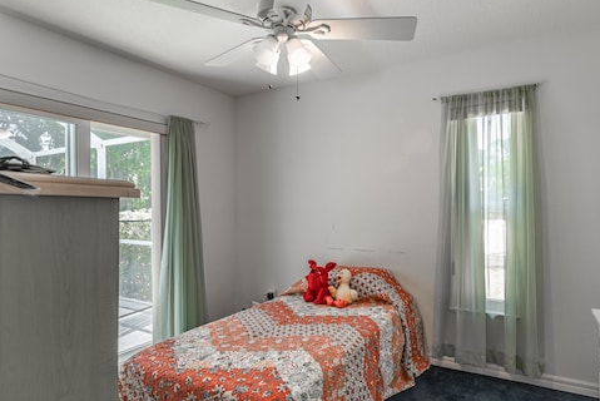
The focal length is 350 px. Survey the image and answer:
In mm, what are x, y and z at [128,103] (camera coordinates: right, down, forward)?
(-1383, -785, 2993)

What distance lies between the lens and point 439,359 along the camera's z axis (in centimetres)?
283

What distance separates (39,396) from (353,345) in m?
1.71

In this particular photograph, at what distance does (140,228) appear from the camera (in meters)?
3.21

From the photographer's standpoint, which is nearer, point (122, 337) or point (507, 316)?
point (507, 316)

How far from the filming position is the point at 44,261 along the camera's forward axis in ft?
2.00

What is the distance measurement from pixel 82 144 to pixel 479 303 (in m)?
3.22

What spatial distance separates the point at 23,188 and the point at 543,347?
3072mm

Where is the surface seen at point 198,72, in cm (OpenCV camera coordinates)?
(-91, -116, 330)

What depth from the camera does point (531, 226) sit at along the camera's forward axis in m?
2.42

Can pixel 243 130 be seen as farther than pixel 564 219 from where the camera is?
Yes

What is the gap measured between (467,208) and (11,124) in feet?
10.6

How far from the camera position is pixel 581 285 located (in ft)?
7.72

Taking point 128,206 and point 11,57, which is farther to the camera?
point 128,206

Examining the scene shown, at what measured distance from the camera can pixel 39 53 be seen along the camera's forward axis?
2.48m

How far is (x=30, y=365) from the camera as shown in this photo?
59 centimetres

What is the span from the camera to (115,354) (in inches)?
27.2

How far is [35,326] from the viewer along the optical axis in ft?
1.95

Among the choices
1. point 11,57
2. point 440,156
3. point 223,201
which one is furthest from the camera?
point 223,201

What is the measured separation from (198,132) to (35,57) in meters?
1.40

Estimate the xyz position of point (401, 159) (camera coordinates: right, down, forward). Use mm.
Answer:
(902, -355, 3072)

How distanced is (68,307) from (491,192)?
2.74m

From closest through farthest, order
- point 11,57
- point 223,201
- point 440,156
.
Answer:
point 11,57, point 440,156, point 223,201
